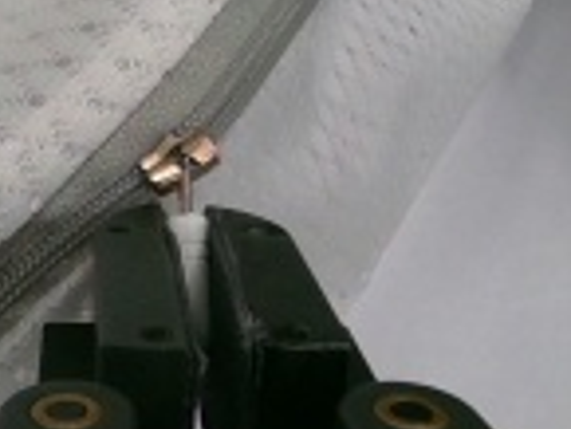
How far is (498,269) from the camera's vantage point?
0.230 metres

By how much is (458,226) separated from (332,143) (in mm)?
51

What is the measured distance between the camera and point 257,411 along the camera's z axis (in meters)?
0.080

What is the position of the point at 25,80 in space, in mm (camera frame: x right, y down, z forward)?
(-33, -17, 106)

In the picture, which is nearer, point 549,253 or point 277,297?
point 277,297

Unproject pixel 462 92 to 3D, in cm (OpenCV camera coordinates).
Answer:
(4.4, -3.1, 23.9)

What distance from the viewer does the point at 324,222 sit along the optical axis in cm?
19.4

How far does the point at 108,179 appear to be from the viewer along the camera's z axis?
11.5 centimetres

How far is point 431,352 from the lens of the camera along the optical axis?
0.206 meters

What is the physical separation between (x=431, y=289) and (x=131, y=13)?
0.122m

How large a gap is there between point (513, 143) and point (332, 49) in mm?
78

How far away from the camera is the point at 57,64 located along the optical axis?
0.107 metres

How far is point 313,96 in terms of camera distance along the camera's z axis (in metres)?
0.190

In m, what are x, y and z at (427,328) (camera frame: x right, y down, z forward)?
(0.031, 0.027, 0.208)

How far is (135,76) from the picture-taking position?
11.1 centimetres

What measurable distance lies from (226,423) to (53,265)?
0.038m

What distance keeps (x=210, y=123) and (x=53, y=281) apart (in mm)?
38

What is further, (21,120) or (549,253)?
(549,253)

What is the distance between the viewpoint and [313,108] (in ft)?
0.621

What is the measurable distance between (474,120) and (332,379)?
17.6 centimetres
